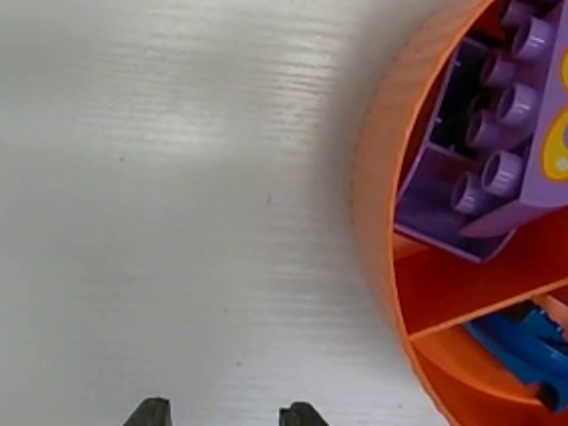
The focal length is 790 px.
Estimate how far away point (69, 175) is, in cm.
27.0
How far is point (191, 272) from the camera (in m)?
0.279
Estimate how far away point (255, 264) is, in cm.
27.8
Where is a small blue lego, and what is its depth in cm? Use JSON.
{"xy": [526, 340], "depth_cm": 23.7}
